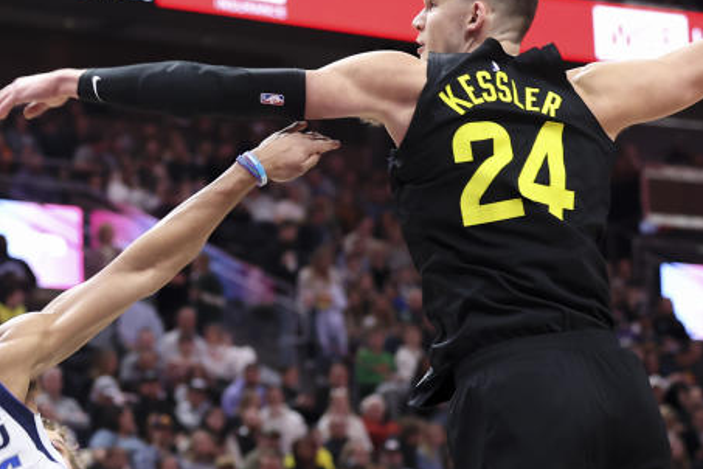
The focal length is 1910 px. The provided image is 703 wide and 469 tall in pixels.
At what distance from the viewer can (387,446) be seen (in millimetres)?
18704

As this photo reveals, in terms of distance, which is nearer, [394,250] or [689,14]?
[394,250]

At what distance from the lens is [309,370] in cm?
2171

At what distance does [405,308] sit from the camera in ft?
77.9

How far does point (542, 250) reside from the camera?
5080 millimetres

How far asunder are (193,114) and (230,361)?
15164 mm

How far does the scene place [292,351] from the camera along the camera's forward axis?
2240 centimetres

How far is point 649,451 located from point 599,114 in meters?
0.97

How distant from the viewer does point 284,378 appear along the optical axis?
20548 millimetres

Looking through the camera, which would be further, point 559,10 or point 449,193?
point 559,10

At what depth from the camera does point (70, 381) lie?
18.3 meters

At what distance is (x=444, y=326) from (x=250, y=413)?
13.3m

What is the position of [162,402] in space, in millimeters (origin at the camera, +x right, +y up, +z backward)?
(-1799, -1602, -18126)

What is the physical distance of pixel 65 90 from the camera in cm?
538

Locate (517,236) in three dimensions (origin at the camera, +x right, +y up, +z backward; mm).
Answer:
(437, -6, -5091)

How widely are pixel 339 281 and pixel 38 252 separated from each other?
3.60m

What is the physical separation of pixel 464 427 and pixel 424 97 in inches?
34.8

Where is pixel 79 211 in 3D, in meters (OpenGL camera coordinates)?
(-3.28, 0.27, -22.98)

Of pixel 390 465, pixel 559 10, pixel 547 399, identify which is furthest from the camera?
pixel 559 10

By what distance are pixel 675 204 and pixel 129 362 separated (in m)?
12.9

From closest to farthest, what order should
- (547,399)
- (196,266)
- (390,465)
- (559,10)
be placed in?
(547,399), (390,465), (196,266), (559,10)

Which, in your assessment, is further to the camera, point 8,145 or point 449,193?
point 8,145

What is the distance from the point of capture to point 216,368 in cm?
2000
